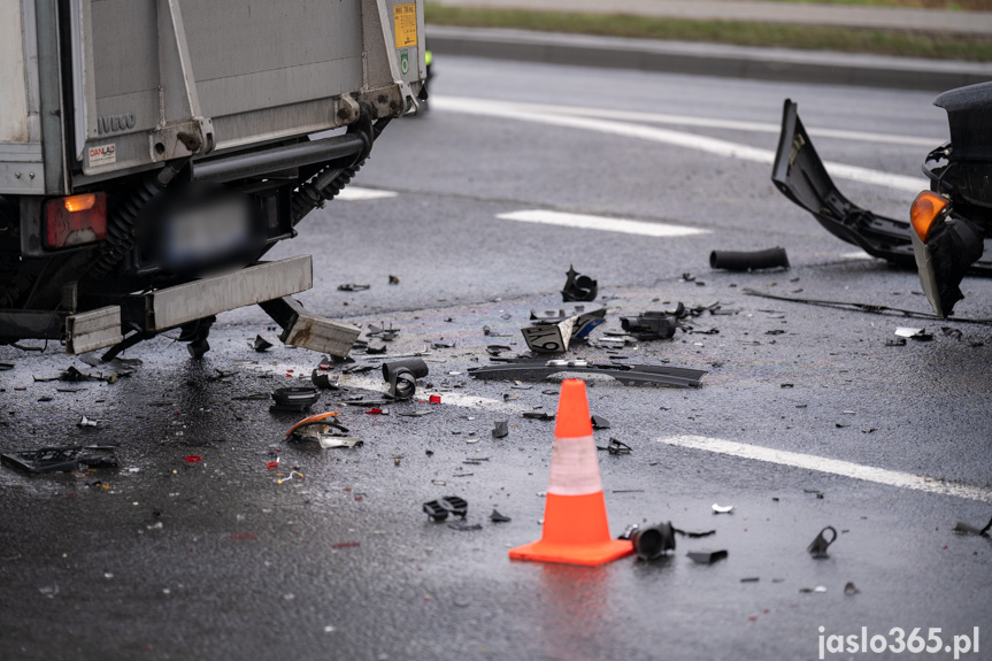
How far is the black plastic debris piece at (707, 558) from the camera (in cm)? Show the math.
Edge pixels: (686, 556), (728, 554)
True span ≈ 13.6 cm
Apparent span = sqrt((728 - 686)^2 + (556 - 554)^2) = 42 px
Focal length ≈ 2730 px
Distance = focal length * true span / apparent span = 2730 * 13.6 / 42 = 884.0 cm
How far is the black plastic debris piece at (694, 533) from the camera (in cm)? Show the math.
Edge pixels: (673, 531), (716, 533)
True span ≈ 14.6 cm
Apparent span = sqrt((716 - 673)^2 + (533 - 531)^2) = 43 px
Distance = focal length * true span / apparent span = 2730 * 14.6 / 43 = 926.9 cm
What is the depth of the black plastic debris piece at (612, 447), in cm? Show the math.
Edge pixels: (596, 447), (632, 450)
True span ≈ 14.8 cm
Apparent span = sqrt((632 - 596)^2 + (450 - 447)^2) = 36 px
Distance = focal length * true span / apparent span = 2730 * 14.8 / 36 = 1122.3 cm
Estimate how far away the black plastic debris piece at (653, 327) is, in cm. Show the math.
Edge pixels: (621, 326), (678, 326)
True span ≈ 31.4 cm
Apparent span = 678 - 621 = 57 px
Distance = focal length * true span / apparent span = 2730 * 31.4 / 57 = 1503.9 cm
